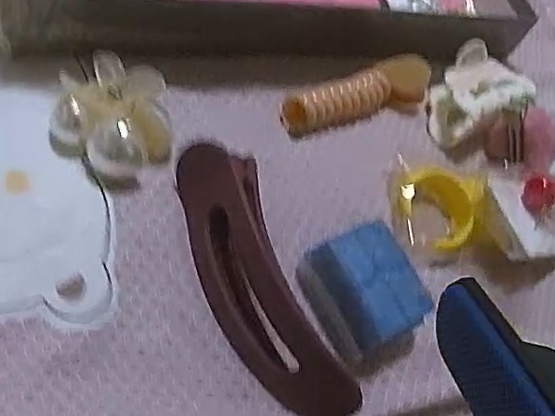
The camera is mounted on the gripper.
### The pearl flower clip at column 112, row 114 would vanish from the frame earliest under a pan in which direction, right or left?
Right

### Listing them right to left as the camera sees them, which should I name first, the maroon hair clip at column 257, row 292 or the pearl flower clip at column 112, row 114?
The maroon hair clip

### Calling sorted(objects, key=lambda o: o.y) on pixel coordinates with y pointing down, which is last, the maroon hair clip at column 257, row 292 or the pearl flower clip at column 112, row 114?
The maroon hair clip

